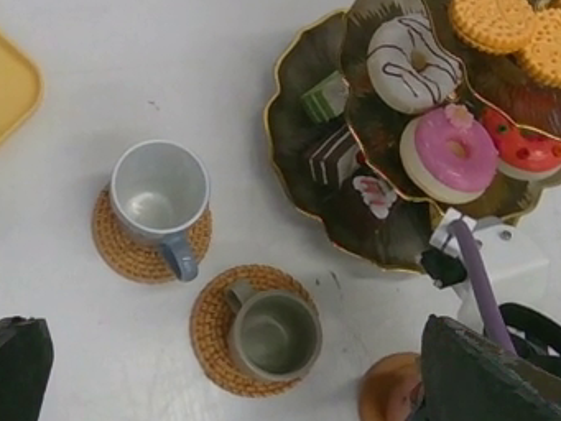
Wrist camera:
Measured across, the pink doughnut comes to 6.7cm.
